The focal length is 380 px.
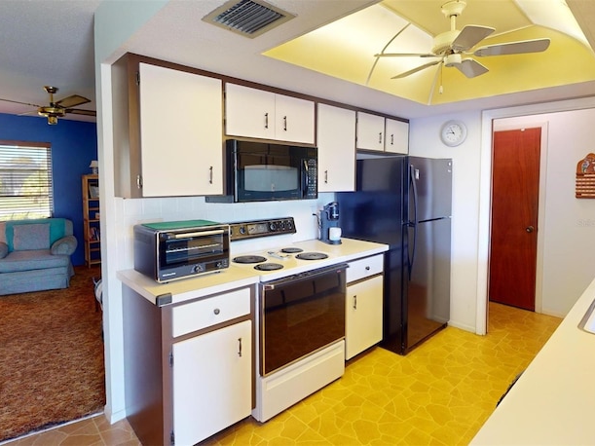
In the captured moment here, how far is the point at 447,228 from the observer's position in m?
3.62

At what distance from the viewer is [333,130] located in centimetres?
310

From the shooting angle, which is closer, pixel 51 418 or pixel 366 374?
pixel 51 418

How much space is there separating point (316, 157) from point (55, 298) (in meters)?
4.01

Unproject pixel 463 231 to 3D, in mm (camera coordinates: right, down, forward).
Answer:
(1612, 80, 3651)

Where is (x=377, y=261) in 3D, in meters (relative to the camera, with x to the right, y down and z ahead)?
(0.66, 0.32, 3.10)

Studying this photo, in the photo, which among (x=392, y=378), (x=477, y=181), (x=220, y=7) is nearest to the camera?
(x=220, y=7)

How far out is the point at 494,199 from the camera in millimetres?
4387

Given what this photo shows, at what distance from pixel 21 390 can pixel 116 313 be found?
111 cm

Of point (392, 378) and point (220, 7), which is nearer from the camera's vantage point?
point (220, 7)

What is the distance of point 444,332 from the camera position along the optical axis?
3.62m

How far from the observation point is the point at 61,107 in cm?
393

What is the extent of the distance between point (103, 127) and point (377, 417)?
7.86ft

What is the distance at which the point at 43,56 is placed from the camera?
2894 millimetres

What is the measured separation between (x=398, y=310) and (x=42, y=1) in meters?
3.14

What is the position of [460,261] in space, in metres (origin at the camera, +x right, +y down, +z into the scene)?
(1.60, 0.38, 3.68)

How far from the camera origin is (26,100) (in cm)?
463

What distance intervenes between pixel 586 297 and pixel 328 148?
1.96m

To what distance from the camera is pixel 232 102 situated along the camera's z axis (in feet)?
7.94

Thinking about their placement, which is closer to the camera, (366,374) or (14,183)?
(366,374)

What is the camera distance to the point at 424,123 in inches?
152

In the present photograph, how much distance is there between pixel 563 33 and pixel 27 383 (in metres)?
4.50

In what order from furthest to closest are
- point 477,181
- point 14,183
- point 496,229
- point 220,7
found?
1. point 14,183
2. point 496,229
3. point 477,181
4. point 220,7
